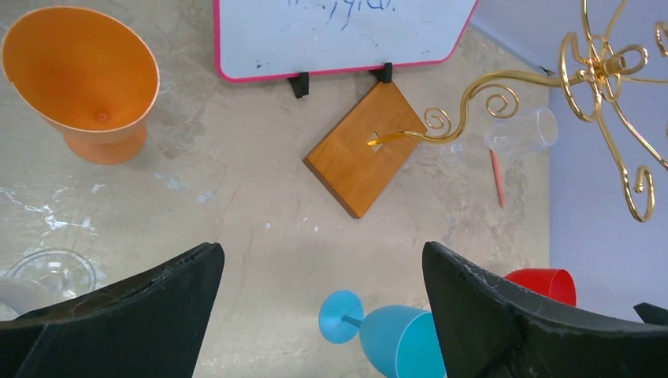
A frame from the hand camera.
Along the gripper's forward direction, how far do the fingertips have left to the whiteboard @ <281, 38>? Along the gripper's pointing direction, the whiteboard @ <281, 38> lies ahead of the fingertips by 328 mm.
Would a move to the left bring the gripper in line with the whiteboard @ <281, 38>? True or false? True.
